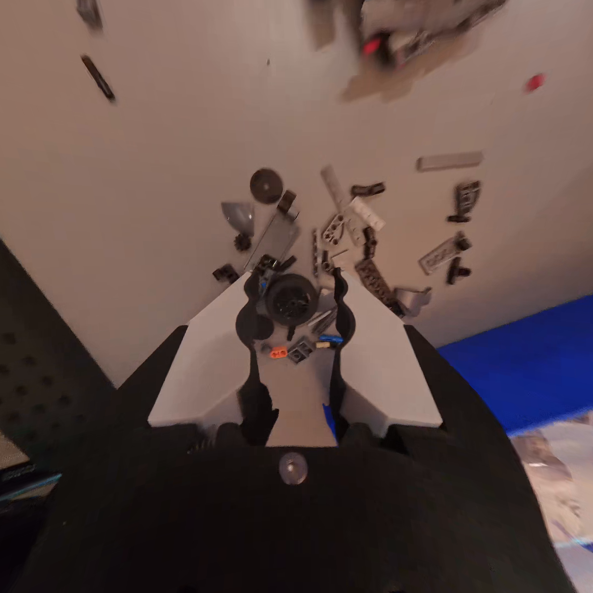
Work out whether the surface at x=387, y=442 or the surface at x=339, y=35 is the more distant one.
Answer: surface at x=339, y=35
I'd like the distance from the camera to the surface at x=357, y=53. (in inches) Leave out the unit.
Answer: 6.4
Give me the direct distance from the surface at x=381, y=214 to the surface at x=387, y=442. (in inches) Leave out the unit.
Answer: 6.8
Looking at this photo, is the surface at x=41, y=486 farther from the camera than the surface at x=194, y=324?
Answer: yep
I want to know how far the surface at x=381, y=214 is from the camera. (in inches) Leave out the unit.
Answer: 7.8
From this vantage point, how far off is the surface at x=582, y=429? (in inches) Leave out the unit.
Answer: 5.8
